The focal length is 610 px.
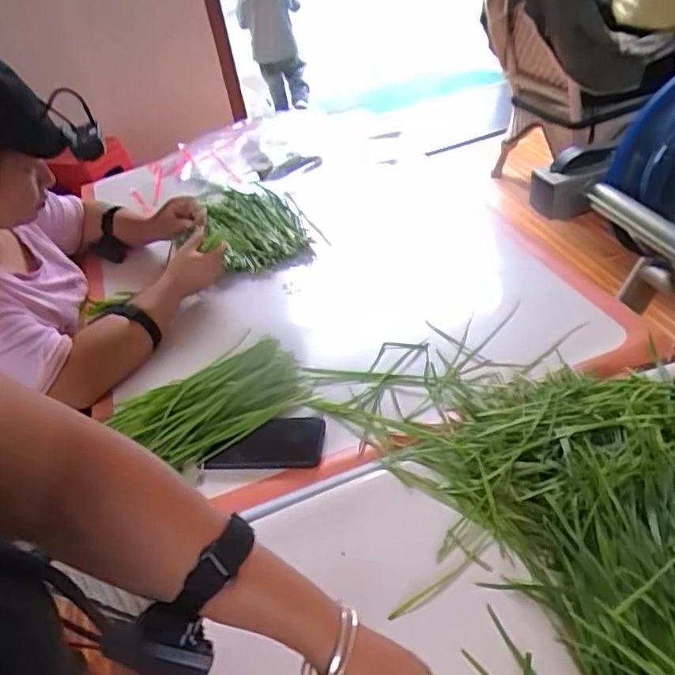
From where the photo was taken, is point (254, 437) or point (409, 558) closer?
point (409, 558)

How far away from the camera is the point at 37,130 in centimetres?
85.0

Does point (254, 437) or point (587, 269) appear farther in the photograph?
point (587, 269)

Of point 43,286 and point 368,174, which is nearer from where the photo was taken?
point 43,286

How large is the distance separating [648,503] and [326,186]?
38.91 inches

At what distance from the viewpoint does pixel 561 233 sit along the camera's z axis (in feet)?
7.343

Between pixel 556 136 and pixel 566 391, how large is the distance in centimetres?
193.0

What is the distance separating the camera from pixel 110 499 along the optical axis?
38.5 centimetres

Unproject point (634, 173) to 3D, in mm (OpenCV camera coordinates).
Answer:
(698, -386, 1433)

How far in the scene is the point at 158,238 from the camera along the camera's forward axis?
1.160m

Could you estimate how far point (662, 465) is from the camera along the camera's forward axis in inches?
24.84

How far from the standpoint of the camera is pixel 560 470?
2.181 feet

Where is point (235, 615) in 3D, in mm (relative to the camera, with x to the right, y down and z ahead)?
(-68, 186, 408)

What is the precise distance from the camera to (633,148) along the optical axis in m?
1.413

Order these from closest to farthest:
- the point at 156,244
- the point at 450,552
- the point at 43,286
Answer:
the point at 450,552 < the point at 43,286 < the point at 156,244

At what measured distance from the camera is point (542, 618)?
583mm

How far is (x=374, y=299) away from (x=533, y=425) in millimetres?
868

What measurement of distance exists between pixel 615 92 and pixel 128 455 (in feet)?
7.475

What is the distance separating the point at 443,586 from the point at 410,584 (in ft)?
0.121

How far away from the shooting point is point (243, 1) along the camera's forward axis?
254.7 centimetres

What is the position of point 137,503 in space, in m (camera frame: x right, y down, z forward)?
(-0.127, 0.106, 0.388)

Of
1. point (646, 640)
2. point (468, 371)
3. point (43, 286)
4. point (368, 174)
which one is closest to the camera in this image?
point (646, 640)

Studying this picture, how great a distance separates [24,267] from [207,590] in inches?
31.50
